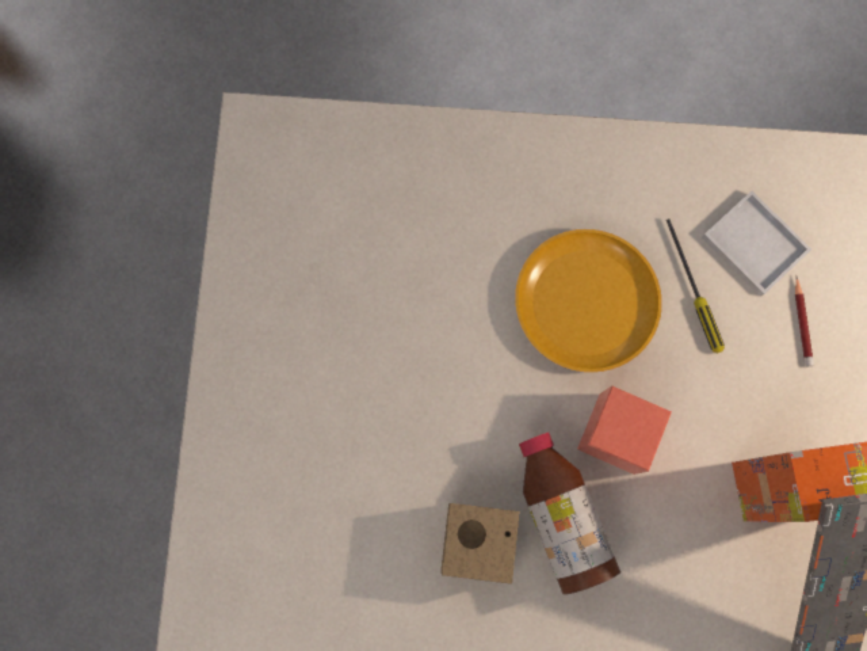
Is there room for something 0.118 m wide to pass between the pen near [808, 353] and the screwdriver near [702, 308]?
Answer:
no
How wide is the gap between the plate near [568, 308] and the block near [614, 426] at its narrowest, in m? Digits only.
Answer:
0.019
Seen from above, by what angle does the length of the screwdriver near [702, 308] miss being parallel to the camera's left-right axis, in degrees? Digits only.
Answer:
72
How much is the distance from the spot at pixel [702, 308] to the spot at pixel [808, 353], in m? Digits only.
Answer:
0.109
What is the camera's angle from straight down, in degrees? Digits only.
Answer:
12
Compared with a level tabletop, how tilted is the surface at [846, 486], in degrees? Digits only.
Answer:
0
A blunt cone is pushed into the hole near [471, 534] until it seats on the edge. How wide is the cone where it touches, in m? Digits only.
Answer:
0.025
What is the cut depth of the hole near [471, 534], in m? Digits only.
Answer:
0.018
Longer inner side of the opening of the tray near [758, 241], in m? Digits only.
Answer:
0.075
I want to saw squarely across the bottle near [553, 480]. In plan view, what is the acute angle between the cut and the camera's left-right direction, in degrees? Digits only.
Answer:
26
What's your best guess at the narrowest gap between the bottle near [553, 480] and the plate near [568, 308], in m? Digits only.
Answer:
0.065
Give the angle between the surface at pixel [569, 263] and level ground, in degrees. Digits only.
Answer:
0
